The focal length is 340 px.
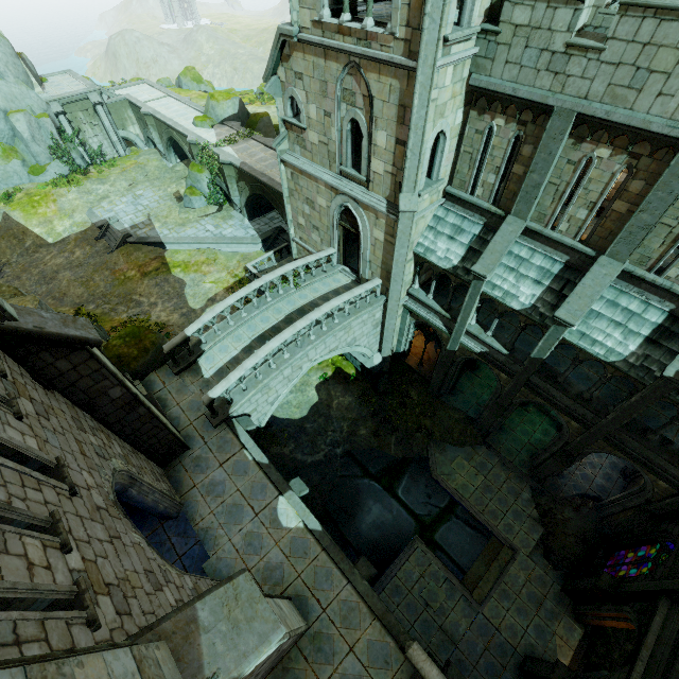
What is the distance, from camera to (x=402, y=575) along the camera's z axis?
48.6 ft

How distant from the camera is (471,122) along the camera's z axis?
11.6 meters

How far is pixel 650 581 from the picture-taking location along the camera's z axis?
10.7m

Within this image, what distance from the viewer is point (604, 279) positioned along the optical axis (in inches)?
419

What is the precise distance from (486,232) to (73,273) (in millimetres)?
30178

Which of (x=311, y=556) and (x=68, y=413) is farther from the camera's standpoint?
(x=311, y=556)

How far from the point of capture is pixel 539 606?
1410cm

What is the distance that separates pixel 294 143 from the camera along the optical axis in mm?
15320

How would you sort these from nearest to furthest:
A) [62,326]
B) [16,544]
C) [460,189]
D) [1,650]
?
[1,650] → [16,544] → [62,326] → [460,189]

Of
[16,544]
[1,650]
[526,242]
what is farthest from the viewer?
[526,242]

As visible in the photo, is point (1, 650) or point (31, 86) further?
point (31, 86)

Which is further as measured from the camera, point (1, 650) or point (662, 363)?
point (662, 363)

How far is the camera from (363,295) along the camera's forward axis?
656 inches

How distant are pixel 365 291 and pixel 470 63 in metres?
8.37

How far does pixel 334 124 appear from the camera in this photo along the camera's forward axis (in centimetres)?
1290

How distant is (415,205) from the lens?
12.1 m

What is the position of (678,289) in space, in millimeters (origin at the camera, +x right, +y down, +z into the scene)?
(9774, -1453, 9789)

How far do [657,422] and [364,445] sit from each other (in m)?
12.6

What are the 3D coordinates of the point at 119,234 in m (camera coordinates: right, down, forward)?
(-18.40, -8.73, 28.38)

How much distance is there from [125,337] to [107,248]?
63.6 feet

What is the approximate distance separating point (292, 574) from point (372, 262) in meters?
12.1

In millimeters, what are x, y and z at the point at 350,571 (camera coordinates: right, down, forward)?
(322, 6700, 9812)

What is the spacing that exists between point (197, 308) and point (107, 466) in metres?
19.1
